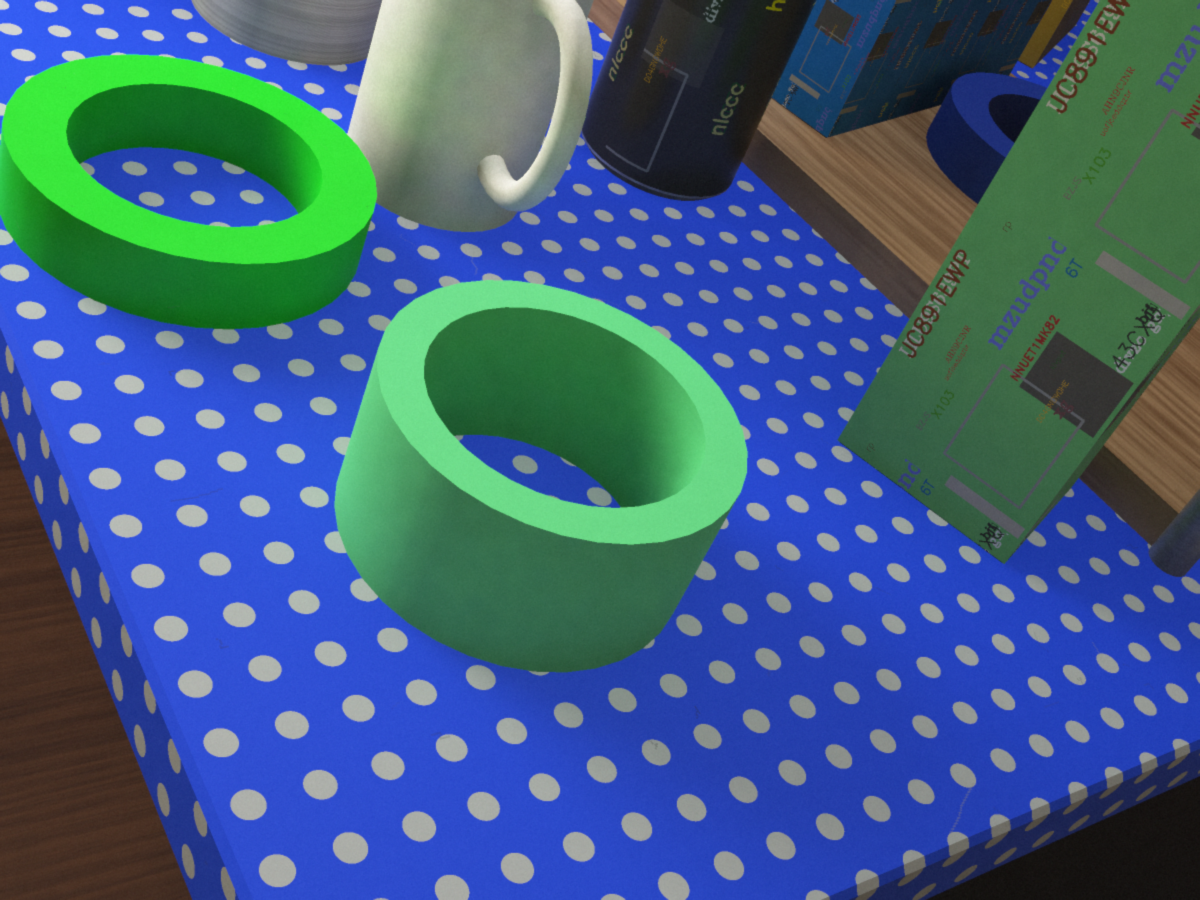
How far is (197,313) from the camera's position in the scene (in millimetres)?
412

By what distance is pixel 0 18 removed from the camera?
500mm

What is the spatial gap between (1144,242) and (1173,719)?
5.72 inches

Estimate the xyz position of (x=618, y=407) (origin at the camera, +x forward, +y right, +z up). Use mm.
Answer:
(410, 5, 12)

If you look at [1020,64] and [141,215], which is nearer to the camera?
[141,215]

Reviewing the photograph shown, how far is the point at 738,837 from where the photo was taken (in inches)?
13.59

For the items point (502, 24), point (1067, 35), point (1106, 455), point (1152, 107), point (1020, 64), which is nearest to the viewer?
point (1152, 107)

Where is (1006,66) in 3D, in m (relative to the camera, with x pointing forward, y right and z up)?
(0.722, 0.204, 0.193)

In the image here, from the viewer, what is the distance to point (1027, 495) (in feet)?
1.472

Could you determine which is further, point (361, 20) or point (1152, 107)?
point (361, 20)

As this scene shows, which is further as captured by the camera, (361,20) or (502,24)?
(361,20)

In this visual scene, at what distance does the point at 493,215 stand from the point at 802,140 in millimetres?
171

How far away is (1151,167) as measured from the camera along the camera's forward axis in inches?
15.39

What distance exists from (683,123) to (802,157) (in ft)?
0.254

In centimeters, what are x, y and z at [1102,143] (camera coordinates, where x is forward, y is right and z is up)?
(39.6, 13.8, 8.4)

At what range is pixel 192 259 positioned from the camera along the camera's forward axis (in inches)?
15.70

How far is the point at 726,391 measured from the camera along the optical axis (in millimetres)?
483

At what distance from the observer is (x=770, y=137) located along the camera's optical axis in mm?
602

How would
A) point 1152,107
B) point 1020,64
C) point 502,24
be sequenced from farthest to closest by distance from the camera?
1. point 1020,64
2. point 502,24
3. point 1152,107

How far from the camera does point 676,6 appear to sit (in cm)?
51.8

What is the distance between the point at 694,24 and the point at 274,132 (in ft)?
0.514

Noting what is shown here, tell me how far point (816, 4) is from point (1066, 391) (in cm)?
24.7

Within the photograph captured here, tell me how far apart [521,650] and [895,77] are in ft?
1.237
